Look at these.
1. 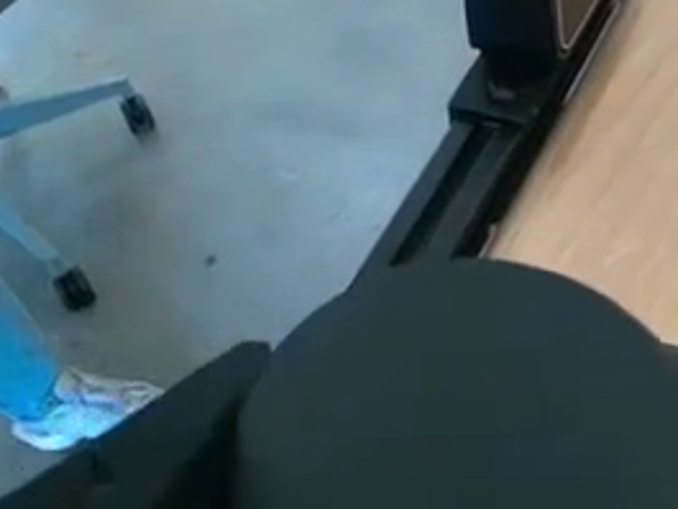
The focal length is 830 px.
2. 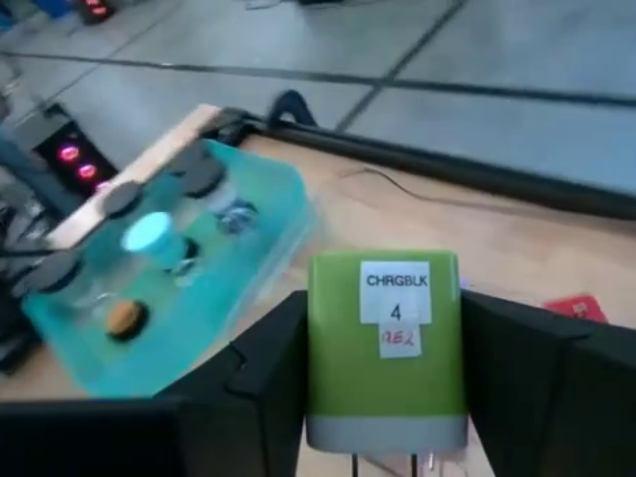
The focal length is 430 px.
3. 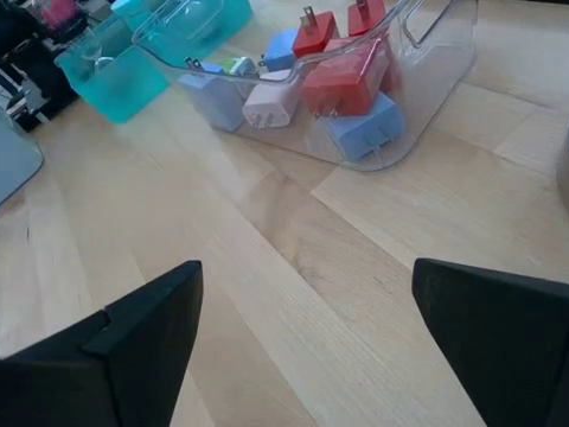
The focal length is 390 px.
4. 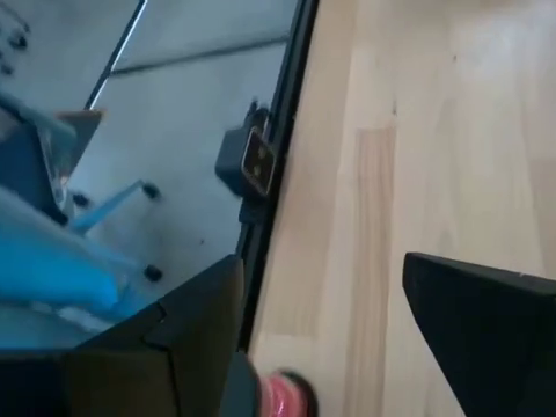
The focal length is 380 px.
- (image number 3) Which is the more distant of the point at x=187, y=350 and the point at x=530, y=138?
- The point at x=530, y=138
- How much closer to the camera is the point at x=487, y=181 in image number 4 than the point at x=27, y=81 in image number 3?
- 397mm
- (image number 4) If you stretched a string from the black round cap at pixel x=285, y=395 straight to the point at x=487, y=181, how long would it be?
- 202mm
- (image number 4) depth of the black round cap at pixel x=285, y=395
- 219mm
